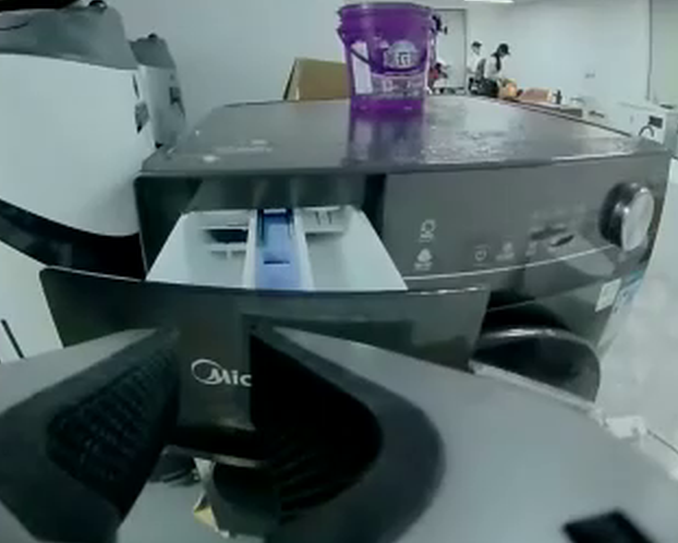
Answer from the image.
the surface at x=197, y=55 further than 280 centimeters from cam
Answer:
No.
Range to the surface at x=489, y=153?
Answer:
The photo places the surface at x=489, y=153 at a depth of 29.0 centimeters.
Between the surface at x=509, y=31 and the surface at x=197, y=55, what's the distance?
Answer:
Between the surface at x=509, y=31 and the surface at x=197, y=55, the distance is 620.9 centimeters.
Please report the distance between the lens and the surface at x=164, y=68.
Answer:
The distance from the camera to the surface at x=164, y=68 is 95.7 centimeters.
Depth estimate for the surface at x=461, y=234, please.
Answer:
The surface at x=461, y=234 appears at a camera distance of 29.0 centimeters.
Depth-wise, how much farther is the surface at x=509, y=31 than the surface at x=240, y=352?
Answer:
Depth-wise, the surface at x=509, y=31 exceeds the surface at x=240, y=352 by 485.0 centimeters.
Camera distance of the surface at x=206, y=238?
Answer:
The surface at x=206, y=238 lies at roughly 27.3 centimeters from the camera.
How far is it from the surface at x=240, y=352 over to the surface at x=206, y=238?
Answer:
Measured in 3D, the distance from the surface at x=240, y=352 to the surface at x=206, y=238 is 15.3 centimeters.
